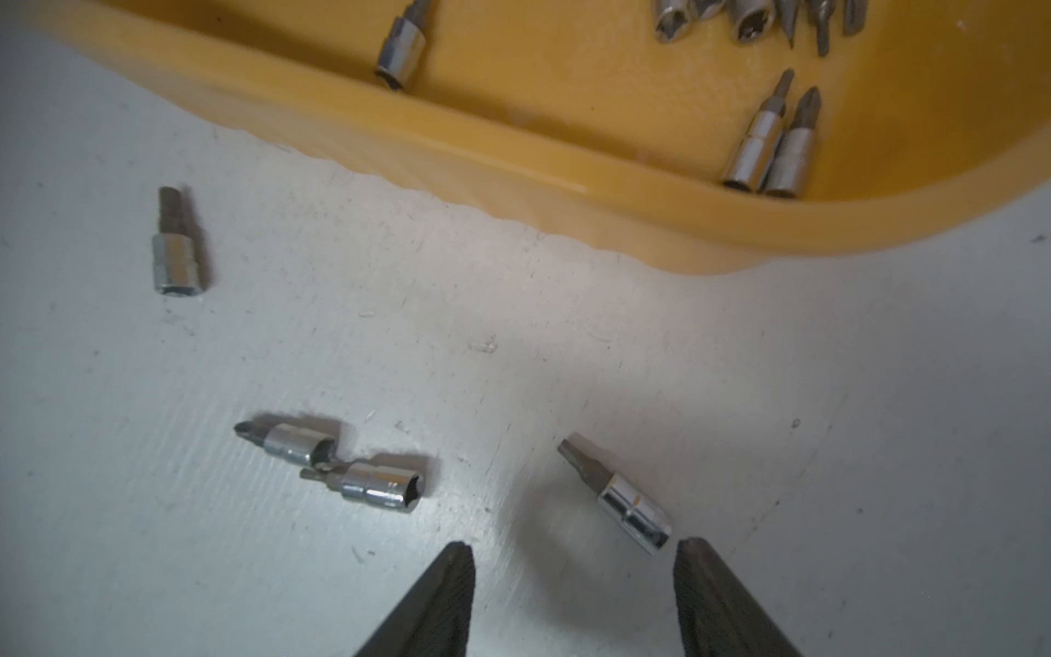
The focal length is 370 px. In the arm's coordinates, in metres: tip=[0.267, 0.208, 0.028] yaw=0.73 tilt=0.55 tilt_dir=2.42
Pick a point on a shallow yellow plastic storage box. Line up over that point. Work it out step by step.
Shallow yellow plastic storage box: at (564, 124)
Going straight down, the gripper lands at: (559, 524)
Error right in the image ≈ 0.001 m
Error up in the image ≈ 0.116 m
Image right, in the arm's axes = (cos(yaw), sin(yaw)) = (cos(0.73), sin(0.73)) = (0.745, 0.667)
Image up, in the arm's axes = (-sin(yaw), cos(yaw)) = (-0.667, 0.745)
Move = error right · image right + error up · image up = 0.001 · (0.745, 0.667) + 0.116 · (-0.667, 0.745) = (-0.077, 0.087) m
Target = tip + move = (0.267, 0.208) + (-0.077, 0.087) = (0.190, 0.295) m
Distance to move = √((-0.077)² + 0.087²) = 0.116 m
Lined up to begin with (within 0.02 m)? 0.116 ≥ 0.02, so no
